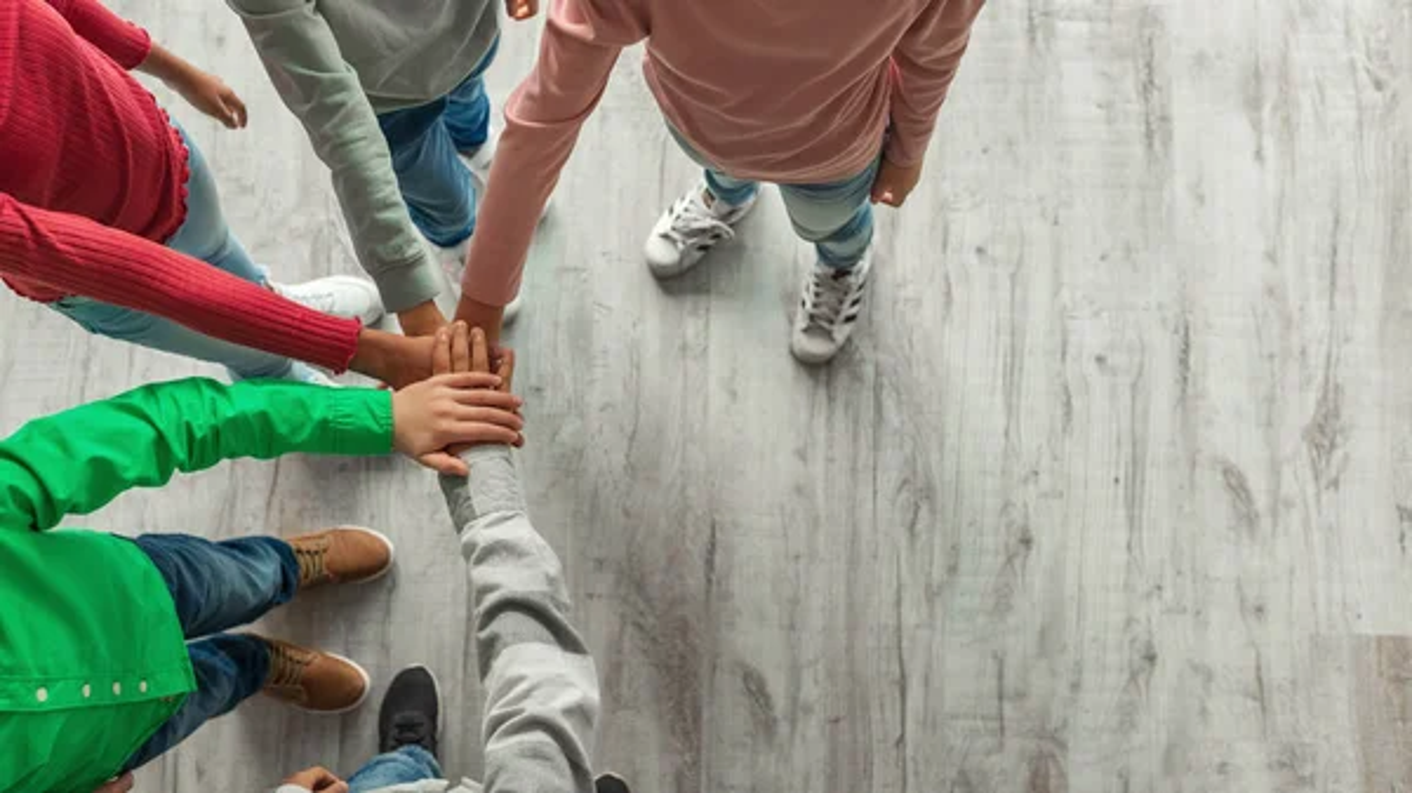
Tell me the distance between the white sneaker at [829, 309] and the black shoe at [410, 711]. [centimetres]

about 119cm

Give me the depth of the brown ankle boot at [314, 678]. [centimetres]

about 370cm

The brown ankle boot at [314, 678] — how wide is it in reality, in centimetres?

about 12cm

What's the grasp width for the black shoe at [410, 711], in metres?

about 0.12m

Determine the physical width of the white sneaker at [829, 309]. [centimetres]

about 12cm

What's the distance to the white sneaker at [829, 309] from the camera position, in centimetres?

about 389cm

